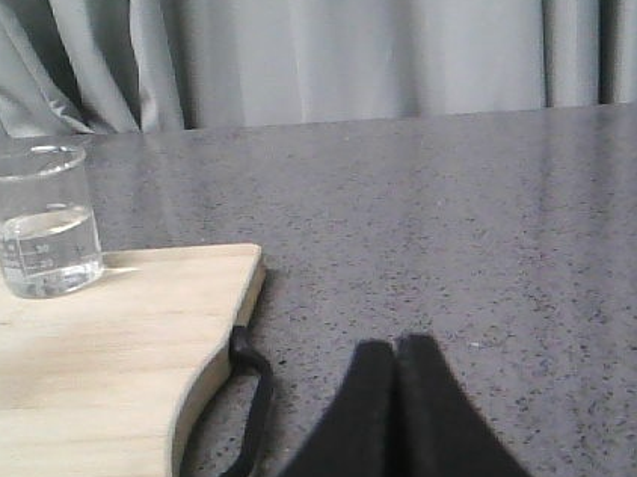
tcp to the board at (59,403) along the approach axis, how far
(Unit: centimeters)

12.6 cm.

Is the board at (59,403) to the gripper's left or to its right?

Left.

